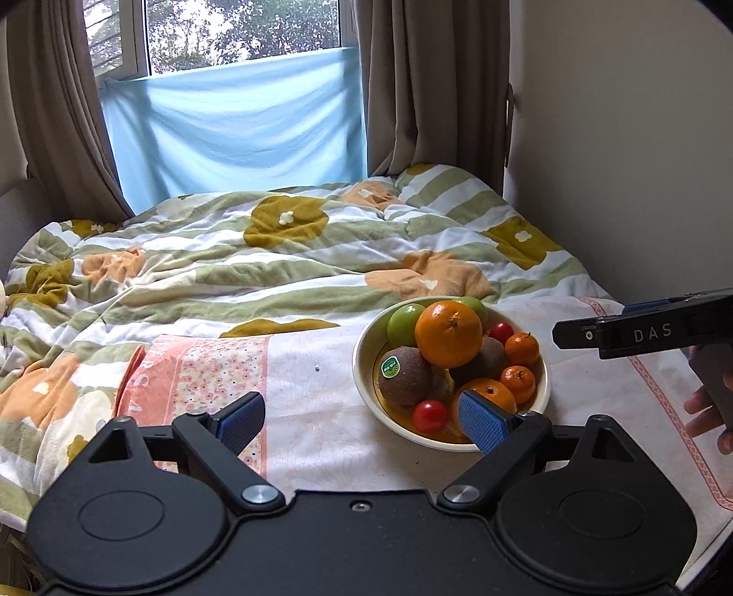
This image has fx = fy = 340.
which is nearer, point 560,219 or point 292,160 Point 560,219.
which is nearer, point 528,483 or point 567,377 Point 528,483.
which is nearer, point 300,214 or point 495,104 Point 300,214.
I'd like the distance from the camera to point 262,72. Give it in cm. 111.3 cm.
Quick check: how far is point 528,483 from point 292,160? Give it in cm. 155.1 cm.
